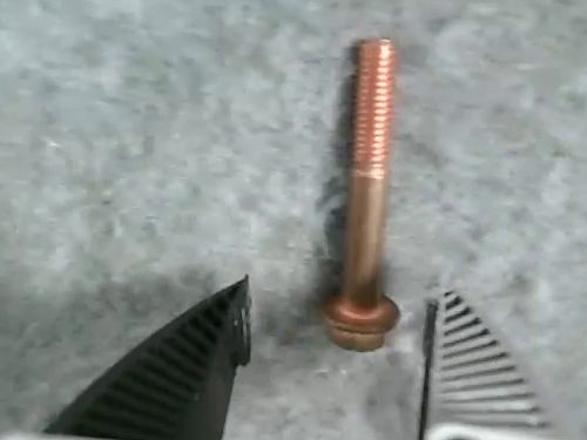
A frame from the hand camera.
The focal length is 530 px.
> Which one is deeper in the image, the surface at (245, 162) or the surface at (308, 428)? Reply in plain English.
That's the surface at (308, 428).
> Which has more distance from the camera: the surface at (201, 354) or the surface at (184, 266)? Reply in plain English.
Looks like the surface at (184, 266).
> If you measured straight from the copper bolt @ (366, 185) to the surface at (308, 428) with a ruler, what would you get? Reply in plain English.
Approximately 8.3 centimeters.
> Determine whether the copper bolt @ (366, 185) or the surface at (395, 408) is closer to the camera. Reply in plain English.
The copper bolt @ (366, 185) sits closer.
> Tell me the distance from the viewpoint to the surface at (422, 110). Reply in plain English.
12.1 centimeters or so.
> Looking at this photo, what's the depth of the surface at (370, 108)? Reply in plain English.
Somewhere near 11.8 centimeters.
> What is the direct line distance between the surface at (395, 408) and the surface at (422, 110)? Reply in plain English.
Best guess: 8.8 centimeters.
